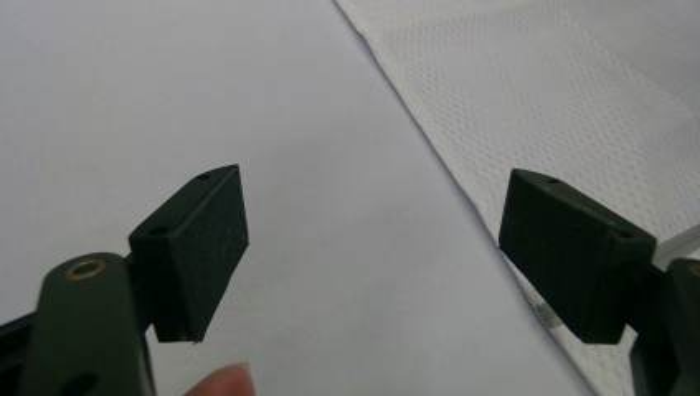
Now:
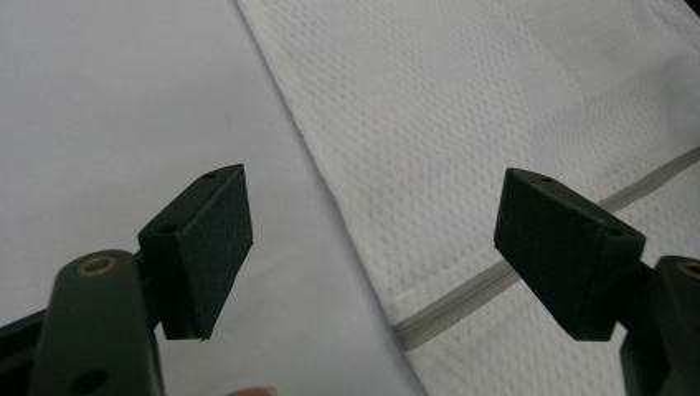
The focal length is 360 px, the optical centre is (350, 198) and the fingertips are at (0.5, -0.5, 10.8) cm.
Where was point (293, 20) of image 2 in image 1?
[420, 72]
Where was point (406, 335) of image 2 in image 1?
[548, 315]
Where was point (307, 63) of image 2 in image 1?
[436, 103]
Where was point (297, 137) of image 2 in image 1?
[436, 159]
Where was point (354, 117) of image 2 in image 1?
[478, 143]
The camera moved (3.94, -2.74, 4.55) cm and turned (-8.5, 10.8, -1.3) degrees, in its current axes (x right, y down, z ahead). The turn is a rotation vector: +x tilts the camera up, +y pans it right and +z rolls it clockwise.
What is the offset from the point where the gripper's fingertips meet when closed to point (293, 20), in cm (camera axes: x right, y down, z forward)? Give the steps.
In image 1: (420, 72)
Lens distortion: small
Corrected for the turn = (420, 72) rotated by (8.5, -10.8, 1.3) degrees = (357, 12)
Disparity in x = 357 - 293 = 64 px
Pixels from centre = 357 - 350 = 7 px
Depth = (focal length × move right - pixels from centre × move ahead) / disparity = (360 × 3.94 - 7 × 4.55) / 64 = (1418.4 - 31.85) / 64 = 1386.55 / 64 = 21.7 cm
Right of the camera = (x - centre x) × depth / focal length = (293 - 350) × 21.7 / 360 = -3.4 cm
Down from the camera = (y - centre y) × depth / focal length = (20 - 198) × 21.7 / 360 = -10.7 cm
Offset = (right, down, depth) - fingertips = (-3.4, -10.7, 21.7) - (0.5, -0.5, 10.8) = (-3.9, -10.2, 10.9) cm
Would the fingertips close on that exact spot? no
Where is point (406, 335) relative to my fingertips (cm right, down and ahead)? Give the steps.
In image 1: (548, 315)
Lens distortion: small
Corrected for the turn = (548, 315) rotated by (8.5, -10.8, 1.3) degrees = (460, 255)
Disparity in y = 255 - 335 = -80 px
Pixels from centre = 255 - 198 = 57 px
Depth = (focal length × move down - pixels from centre × move ahead) / disparity = (360 × (-2.74) - 57 × 4.55) / (-80) = (-986.4 - 259.35) / (-80) = -1245.75 / (-80) = 15.6 cm
Right of the camera = (x - centre x) × depth / focal length = (406 - 350) × 15.6 / 360 = 2.4 cm
Down from the camera = (y - centre y) × depth / focal length = (335 - 198) × 15.6 / 360 = 5.9 cm
Offset = (right, down, depth) - fingertips = (2.4, 5.9, 15.6) - (0.5, -0.5, 10.8) = (1.9, 6.4, 4.8) cm
Would the fingertips close on that exact spot? no
